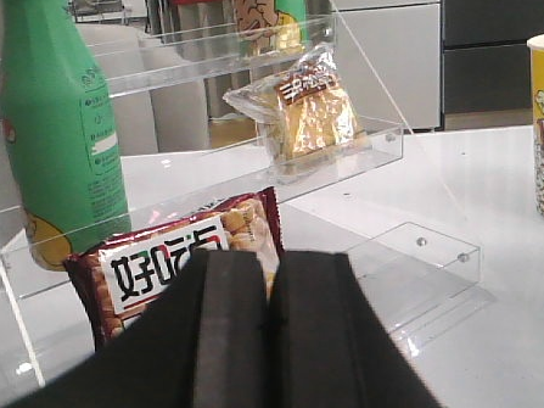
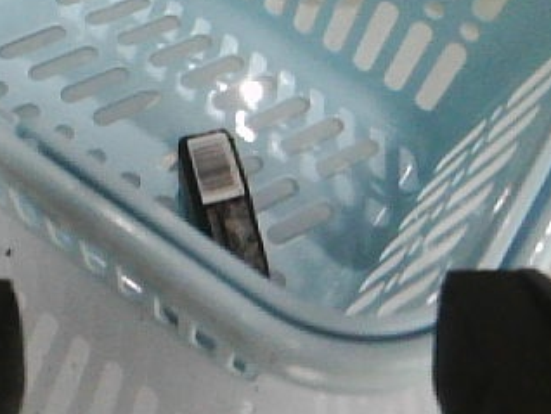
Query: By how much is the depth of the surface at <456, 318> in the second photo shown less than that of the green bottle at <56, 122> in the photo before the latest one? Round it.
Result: 24 centimetres
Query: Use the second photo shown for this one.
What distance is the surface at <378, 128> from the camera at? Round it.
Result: 46 centimetres
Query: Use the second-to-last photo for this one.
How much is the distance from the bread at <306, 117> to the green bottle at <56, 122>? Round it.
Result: 21 centimetres
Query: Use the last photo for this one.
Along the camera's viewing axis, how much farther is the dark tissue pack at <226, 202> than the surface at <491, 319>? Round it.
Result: 27 centimetres
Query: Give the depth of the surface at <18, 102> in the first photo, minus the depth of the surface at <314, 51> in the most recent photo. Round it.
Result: -11 centimetres
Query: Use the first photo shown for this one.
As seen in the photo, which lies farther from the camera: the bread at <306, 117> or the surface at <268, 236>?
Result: the bread at <306, 117>
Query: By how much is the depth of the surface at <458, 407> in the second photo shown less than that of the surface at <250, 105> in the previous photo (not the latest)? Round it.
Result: 38 centimetres
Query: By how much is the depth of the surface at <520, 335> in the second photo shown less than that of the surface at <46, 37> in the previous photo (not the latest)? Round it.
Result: 24 centimetres
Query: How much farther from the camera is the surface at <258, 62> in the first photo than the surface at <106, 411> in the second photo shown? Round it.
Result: 11 centimetres
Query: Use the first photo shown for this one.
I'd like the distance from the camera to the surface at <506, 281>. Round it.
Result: 52 centimetres
